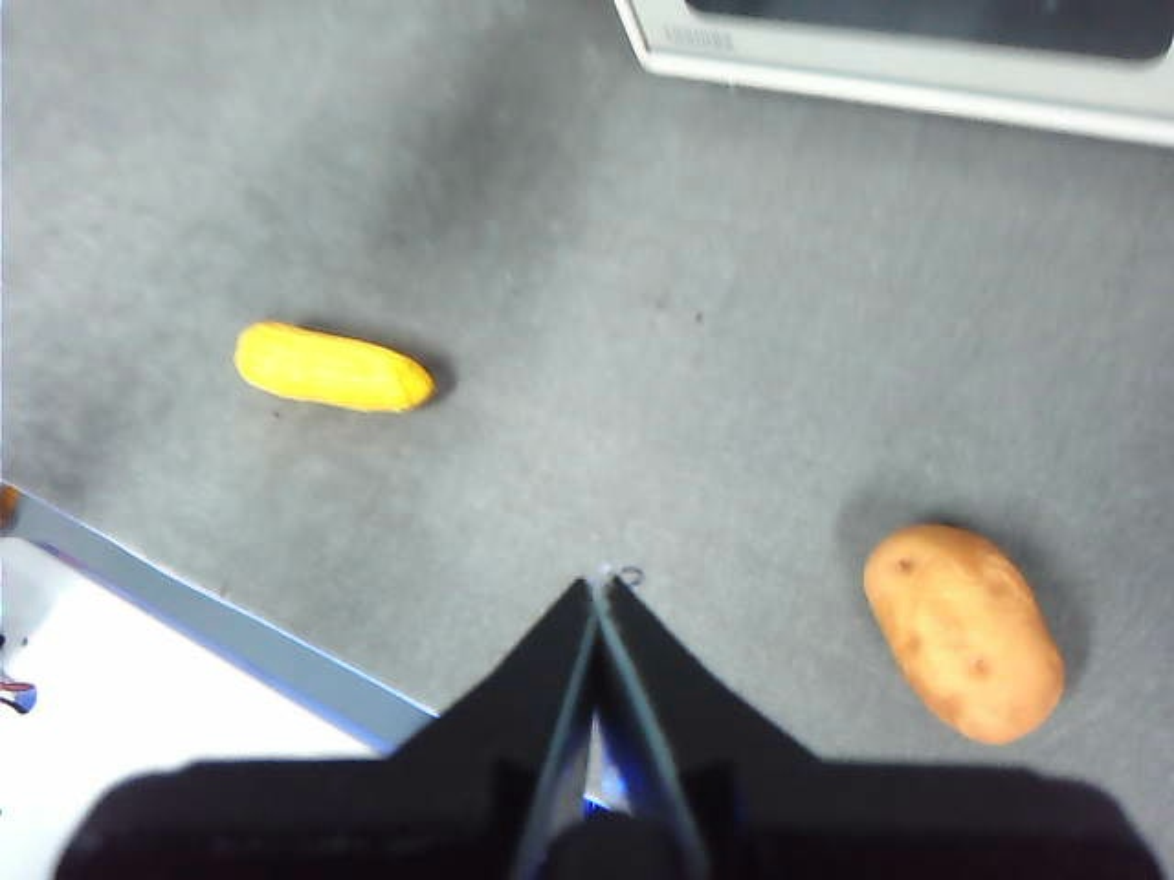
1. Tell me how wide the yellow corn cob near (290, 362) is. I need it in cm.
4.0 centimetres
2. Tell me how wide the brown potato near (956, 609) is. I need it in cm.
5.8 centimetres
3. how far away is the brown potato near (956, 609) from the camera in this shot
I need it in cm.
33.1 centimetres
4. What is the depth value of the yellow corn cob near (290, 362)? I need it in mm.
484 millimetres
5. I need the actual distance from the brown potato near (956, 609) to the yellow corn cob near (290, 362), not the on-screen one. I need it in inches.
14.8 inches
